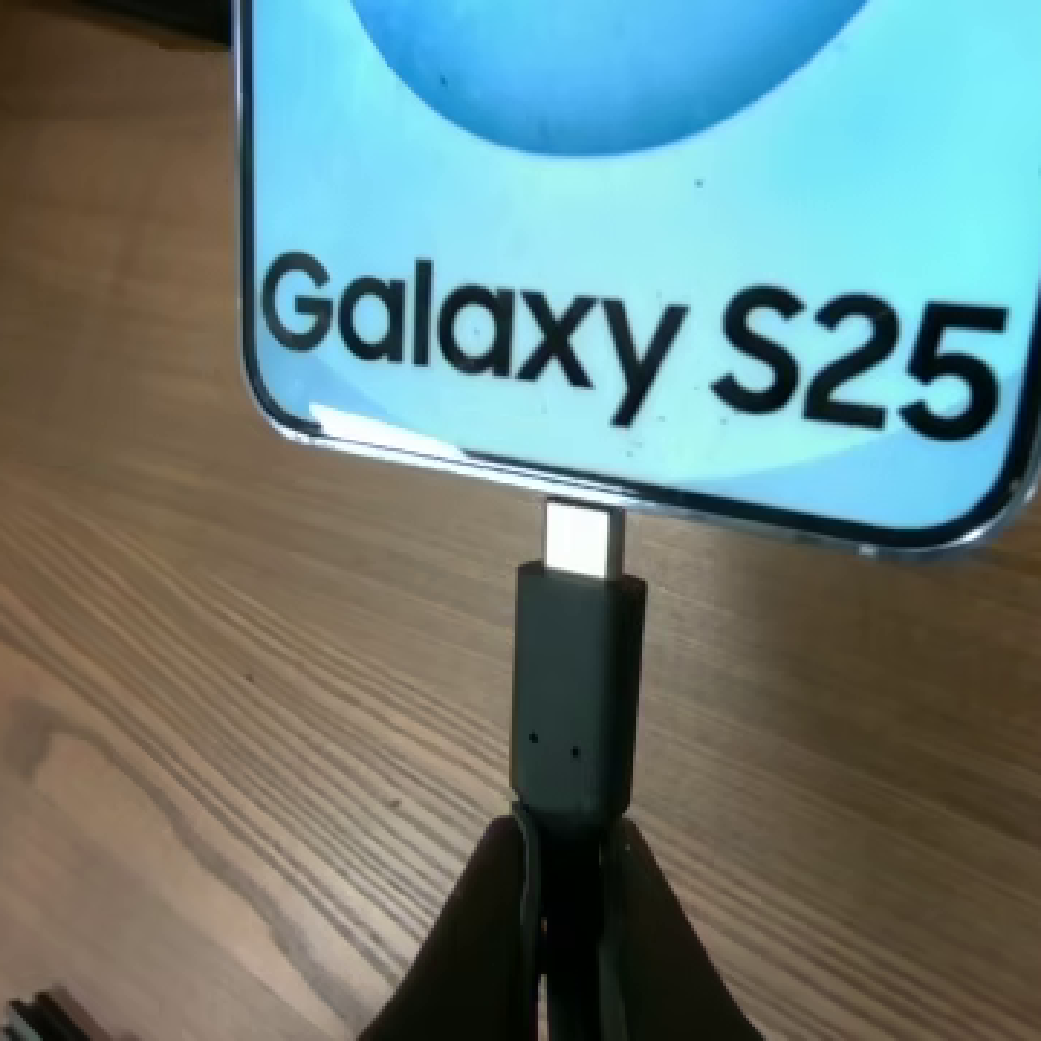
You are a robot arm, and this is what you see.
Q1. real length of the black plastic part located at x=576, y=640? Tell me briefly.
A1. close to 2.6 centimetres

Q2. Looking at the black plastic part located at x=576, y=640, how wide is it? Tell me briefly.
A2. Roughly 1.2 centimetres.

